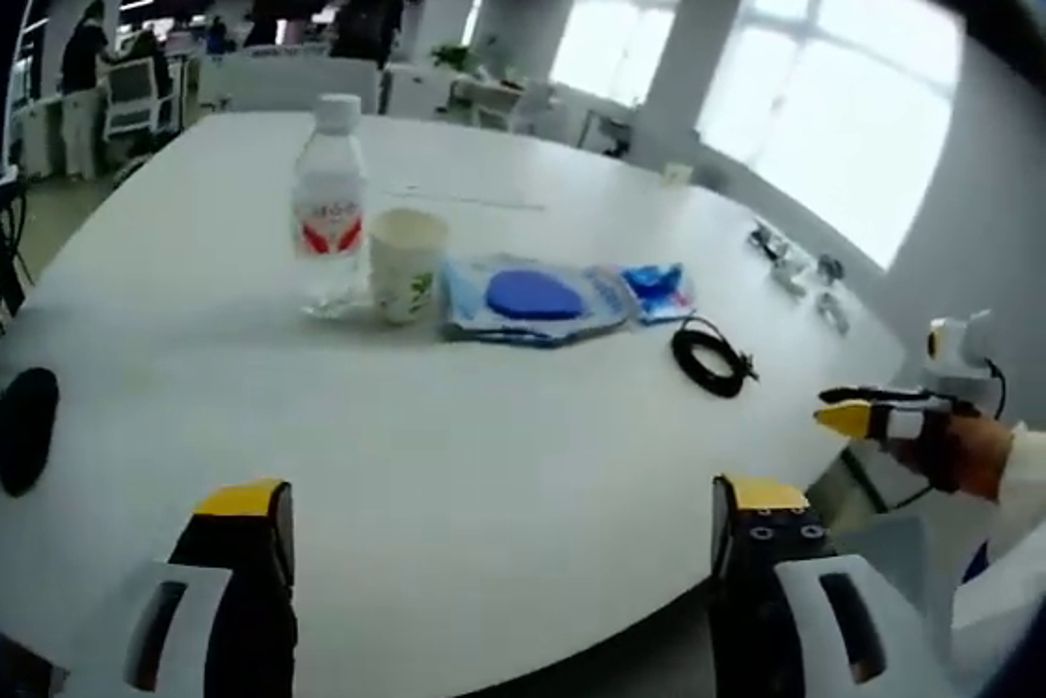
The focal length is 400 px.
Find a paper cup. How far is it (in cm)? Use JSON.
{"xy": [410, 231], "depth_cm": 32.2}
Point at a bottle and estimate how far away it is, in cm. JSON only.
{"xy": [328, 170], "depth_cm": 24.2}
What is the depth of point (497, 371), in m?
0.32
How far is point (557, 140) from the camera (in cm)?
331.1
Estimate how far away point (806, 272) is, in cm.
104.9
